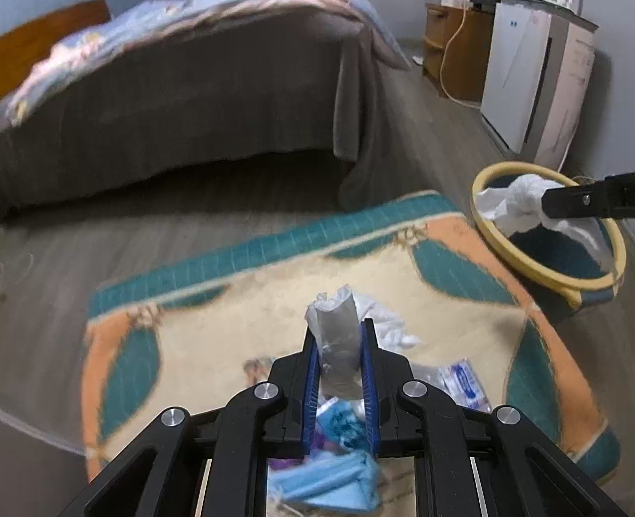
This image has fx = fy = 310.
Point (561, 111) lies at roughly 68 centimetres from the camera.
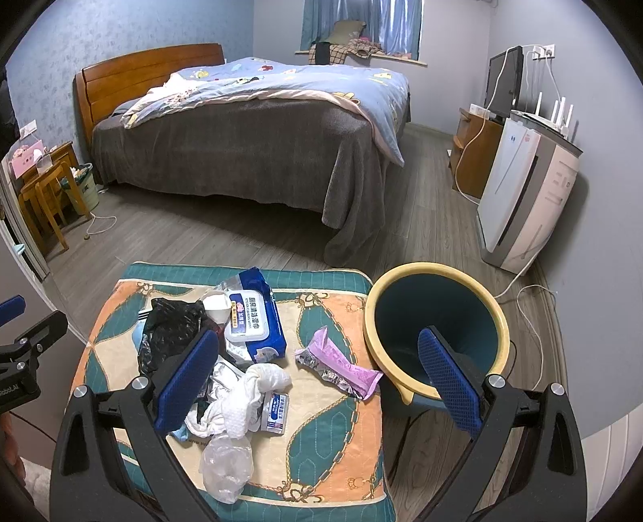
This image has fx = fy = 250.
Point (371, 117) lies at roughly 58 centimetres from the camera.
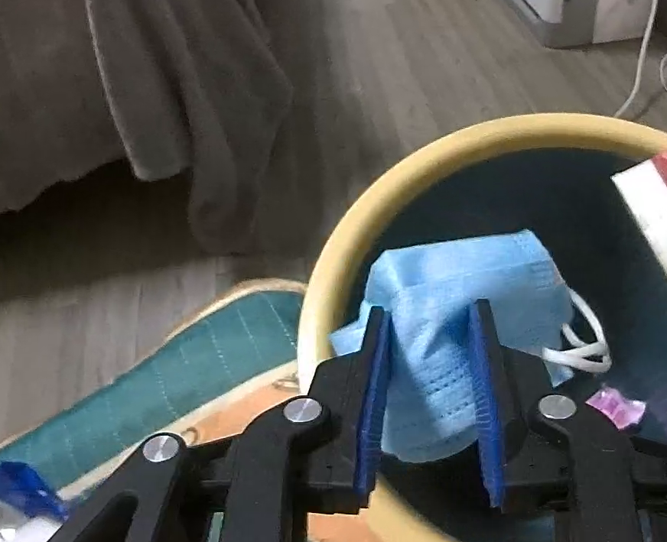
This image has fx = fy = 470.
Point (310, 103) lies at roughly 73 centimetres from the camera.
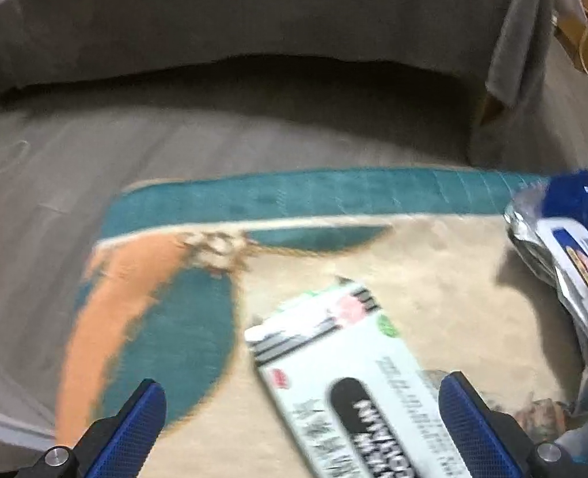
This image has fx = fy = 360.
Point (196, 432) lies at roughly 16 centimetres from the camera.
